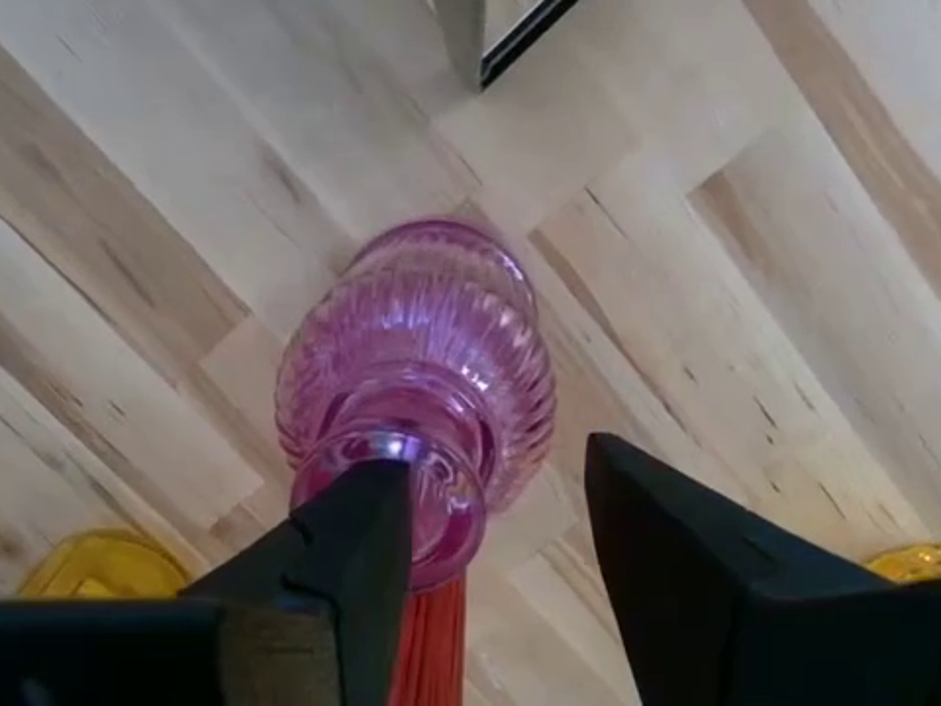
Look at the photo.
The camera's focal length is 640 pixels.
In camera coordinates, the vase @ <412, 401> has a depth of 11.2 cm.
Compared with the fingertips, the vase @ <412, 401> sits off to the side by 1.6 cm to the left.
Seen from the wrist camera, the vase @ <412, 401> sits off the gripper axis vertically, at 0.8 cm up.
